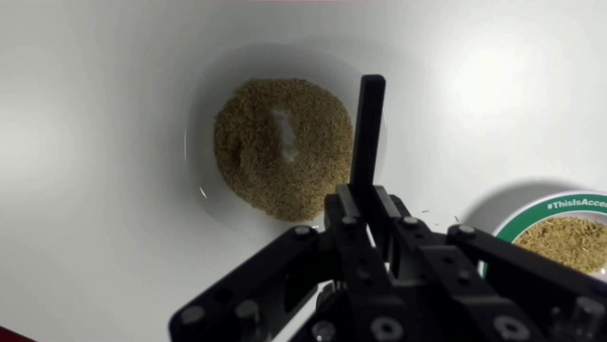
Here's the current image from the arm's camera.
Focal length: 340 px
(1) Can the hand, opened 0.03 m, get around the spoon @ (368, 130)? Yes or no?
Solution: yes
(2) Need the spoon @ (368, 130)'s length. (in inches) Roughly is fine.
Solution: about 2 in
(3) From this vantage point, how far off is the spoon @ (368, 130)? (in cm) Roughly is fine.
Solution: about 16 cm
